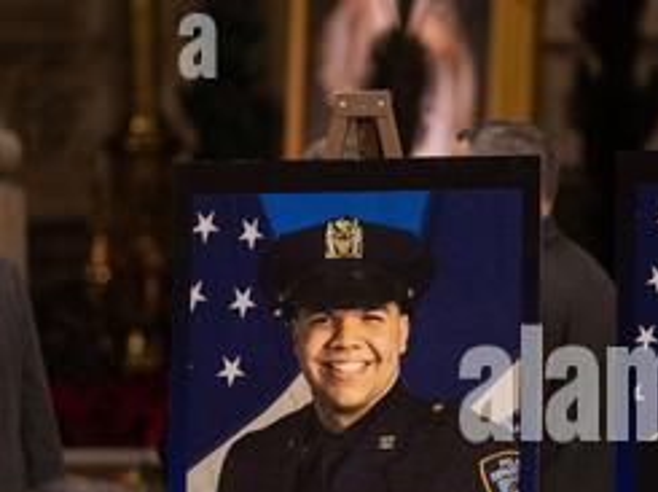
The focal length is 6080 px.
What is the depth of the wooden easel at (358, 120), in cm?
1234.7
